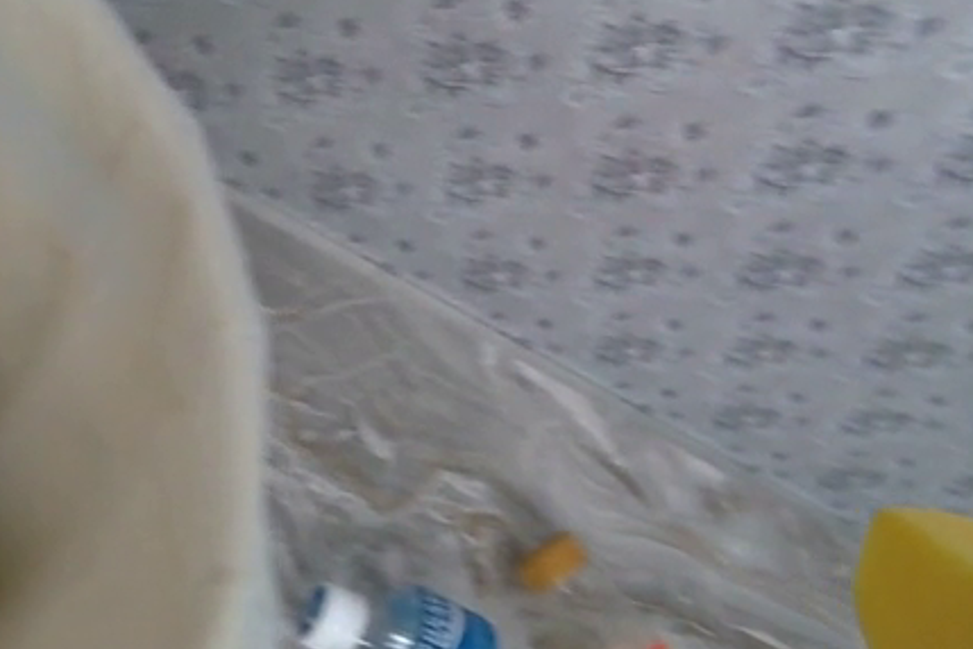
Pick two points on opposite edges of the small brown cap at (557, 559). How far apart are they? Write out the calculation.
Physical size ≈ 4.0 cm
Edges: (523, 584), (580, 543)
Size in pixels = √((580 − 523)² + (584 − 543)²) = 70 px
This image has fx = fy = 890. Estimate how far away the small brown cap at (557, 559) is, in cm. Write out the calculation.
Depth = focal length × physical size ÷ size in pixels = 890 × 4.0 ÷ 70 = 50.9 cm
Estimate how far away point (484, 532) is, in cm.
52.9
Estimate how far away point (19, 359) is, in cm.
23.7
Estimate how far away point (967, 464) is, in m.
0.64
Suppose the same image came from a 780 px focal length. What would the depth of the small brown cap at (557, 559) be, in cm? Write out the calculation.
Depth = focal length × physical size ÷ size in pixels = 780 × 4.0 ÷ 70 = 44.6 cm
